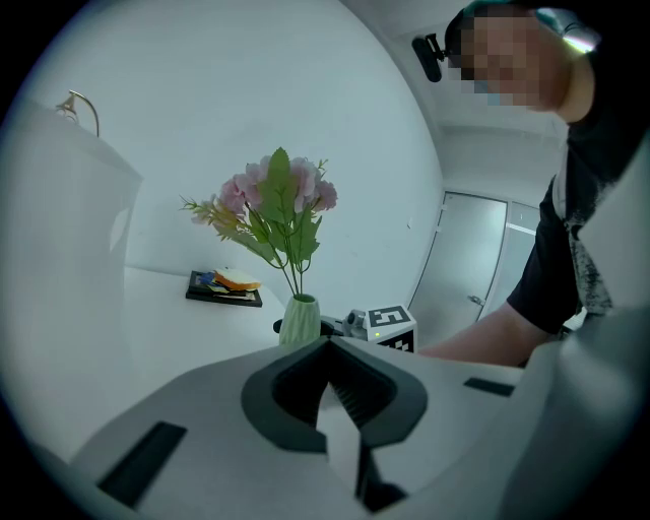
[INFO] the point at (201, 293) depth estimate (centimeters): 32.2
[INFO] the point at (367, 311) depth estimate (centimeters): 22.6
[INFO] the point at (195, 163) depth estimate (centimeters): 31.2
[INFO] the point at (381, 130) depth estimate (centimeters): 71.3
[INFO] the point at (252, 134) depth estimate (centimeters): 38.0
[INFO] the point at (427, 203) depth estimate (centimeters): 142.6
[INFO] the point at (279, 298) depth (centimeters): 64.7
[INFO] line length the point at (279, 298) to the point at (427, 203) (centimeters): 170.5
